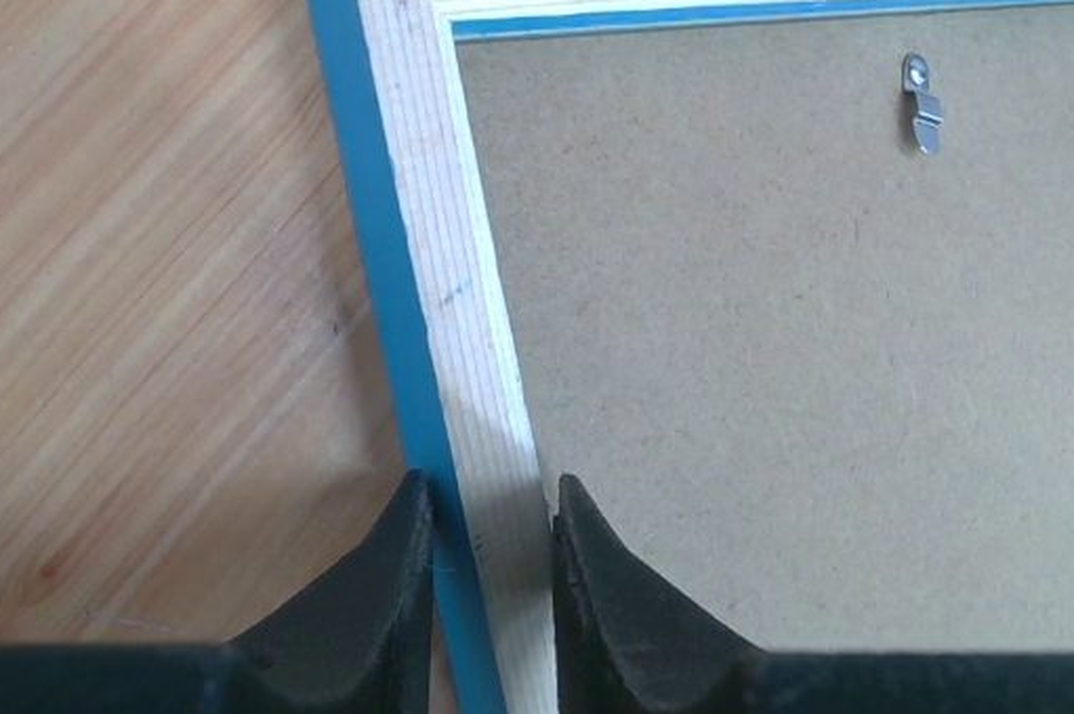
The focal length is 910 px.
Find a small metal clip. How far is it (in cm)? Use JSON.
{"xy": [925, 118], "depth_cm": 20.2}
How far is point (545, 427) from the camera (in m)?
0.156
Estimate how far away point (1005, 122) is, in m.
0.215
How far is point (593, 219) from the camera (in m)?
0.162
